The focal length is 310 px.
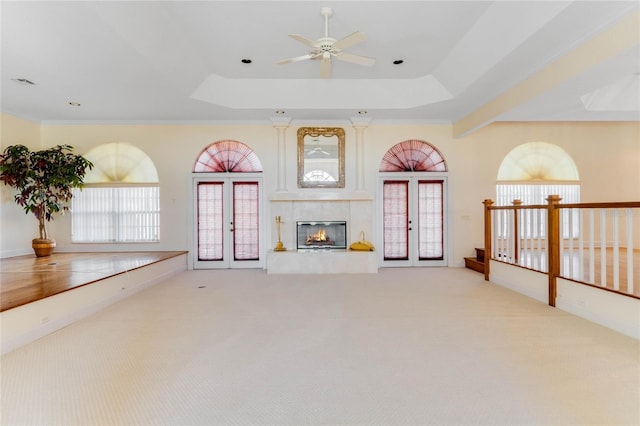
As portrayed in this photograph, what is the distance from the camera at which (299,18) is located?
3.93 meters

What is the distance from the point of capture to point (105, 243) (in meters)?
6.95

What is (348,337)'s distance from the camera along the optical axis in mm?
3119

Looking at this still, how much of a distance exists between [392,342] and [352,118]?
4.96 m

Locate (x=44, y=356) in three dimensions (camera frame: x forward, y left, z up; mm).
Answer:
(2801, 2471, -1287)

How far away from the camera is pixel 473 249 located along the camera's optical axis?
22.9 feet

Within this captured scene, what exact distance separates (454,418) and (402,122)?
20.1 ft

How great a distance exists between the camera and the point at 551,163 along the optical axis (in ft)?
25.0

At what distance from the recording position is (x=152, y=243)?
6.93 metres

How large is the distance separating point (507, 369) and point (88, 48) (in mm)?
5745

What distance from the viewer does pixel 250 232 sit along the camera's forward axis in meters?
6.96

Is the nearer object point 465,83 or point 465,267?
point 465,83

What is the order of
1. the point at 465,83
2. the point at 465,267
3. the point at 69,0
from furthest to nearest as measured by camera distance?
1. the point at 465,267
2. the point at 465,83
3. the point at 69,0

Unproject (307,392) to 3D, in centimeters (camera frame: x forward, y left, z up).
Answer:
(221, 9, -127)

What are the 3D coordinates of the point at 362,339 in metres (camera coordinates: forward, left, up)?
(3.07, -0.42, -1.24)

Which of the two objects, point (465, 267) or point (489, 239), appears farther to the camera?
point (465, 267)

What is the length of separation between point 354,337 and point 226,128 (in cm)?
552

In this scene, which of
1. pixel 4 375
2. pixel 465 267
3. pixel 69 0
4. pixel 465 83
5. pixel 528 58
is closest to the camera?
pixel 4 375

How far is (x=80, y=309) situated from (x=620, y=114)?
9.75 meters

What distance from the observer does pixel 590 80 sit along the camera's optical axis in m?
3.92

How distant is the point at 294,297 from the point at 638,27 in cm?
484

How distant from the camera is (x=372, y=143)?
277 inches

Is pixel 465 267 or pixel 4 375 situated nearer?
pixel 4 375
